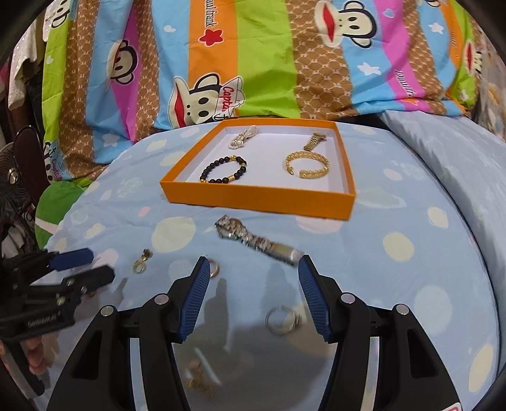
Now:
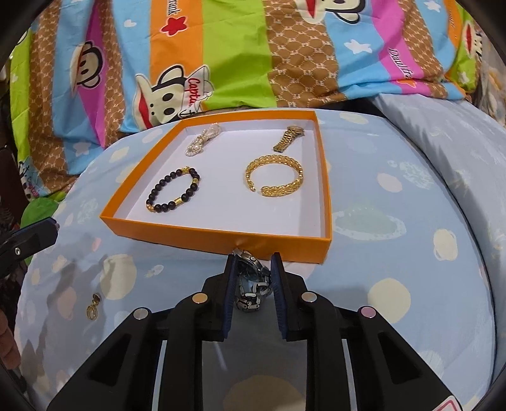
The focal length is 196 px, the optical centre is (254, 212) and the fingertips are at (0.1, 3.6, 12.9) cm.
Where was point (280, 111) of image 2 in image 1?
[306, 120]
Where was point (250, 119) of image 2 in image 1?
[282, 125]
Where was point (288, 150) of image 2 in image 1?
[315, 149]
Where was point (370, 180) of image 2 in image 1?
[378, 172]
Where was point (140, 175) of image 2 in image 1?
[192, 158]
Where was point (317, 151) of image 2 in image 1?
[338, 150]
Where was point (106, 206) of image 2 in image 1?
[165, 174]
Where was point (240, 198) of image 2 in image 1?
[282, 178]
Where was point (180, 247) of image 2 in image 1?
[238, 208]
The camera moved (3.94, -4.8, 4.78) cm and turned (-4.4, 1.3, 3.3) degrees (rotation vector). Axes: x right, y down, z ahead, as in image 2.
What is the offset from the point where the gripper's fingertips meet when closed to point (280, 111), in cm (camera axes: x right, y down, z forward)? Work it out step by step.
Same point in image 1: (306, 120)
Lens distortion: too large to triangulate
Depth by eye ≈ 25.1 cm
Right of the camera ≈ 3.7 cm
Down from the camera ≈ -14.4 cm
From the fingertips = (right, down, depth) − fingertips = (3.7, -14.4, 25.1) − (0.1, 3.6, 12.9) = (3.6, -18.0, 12.2) cm
Would the fingertips close on that exact spot? no
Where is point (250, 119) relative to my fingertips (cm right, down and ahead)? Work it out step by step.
Same point in image 1: (282, 125)
Lens distortion: too large to triangulate
Depth by eye ≈ 26.5 cm
Right of the camera ≈ -0.6 cm
Down from the camera ≈ -13.7 cm
From the fingertips = (right, down, depth) − fingertips = (-0.6, -13.7, 26.5) − (0.1, 3.6, 12.9) = (-0.7, -17.3, 13.6) cm
Would the fingertips close on that exact spot? no
